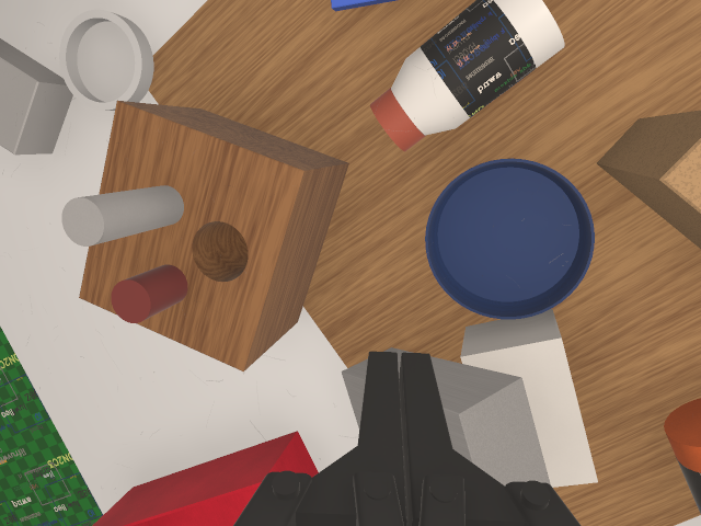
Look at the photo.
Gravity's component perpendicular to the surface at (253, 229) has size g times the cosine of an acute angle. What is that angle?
Approximately 0°
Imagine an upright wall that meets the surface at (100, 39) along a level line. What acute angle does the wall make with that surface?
Approximately 90°
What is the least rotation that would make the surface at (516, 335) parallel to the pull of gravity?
Approximately 0°
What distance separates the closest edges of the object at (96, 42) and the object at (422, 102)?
Approximately 14.0 centimeters
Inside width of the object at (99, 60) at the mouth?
Approximately 4.7 centimeters
